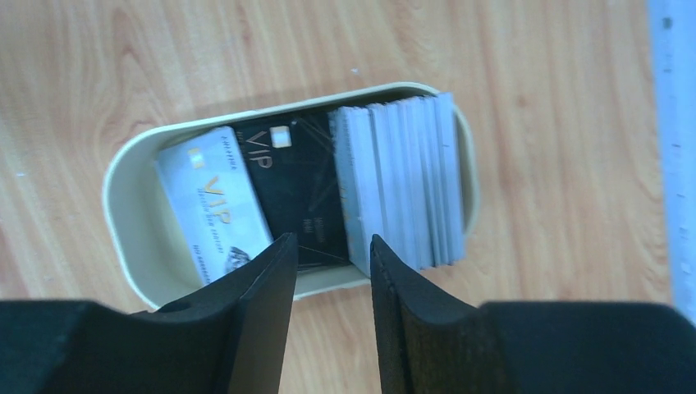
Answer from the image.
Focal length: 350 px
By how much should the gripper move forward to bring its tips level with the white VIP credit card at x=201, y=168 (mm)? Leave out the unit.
55

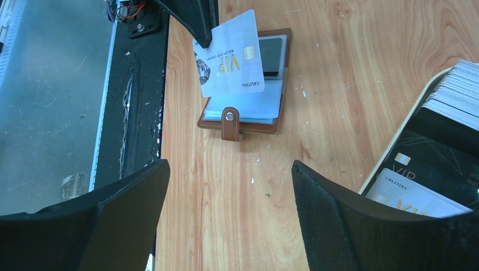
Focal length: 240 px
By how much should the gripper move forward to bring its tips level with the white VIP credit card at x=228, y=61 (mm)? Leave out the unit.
85

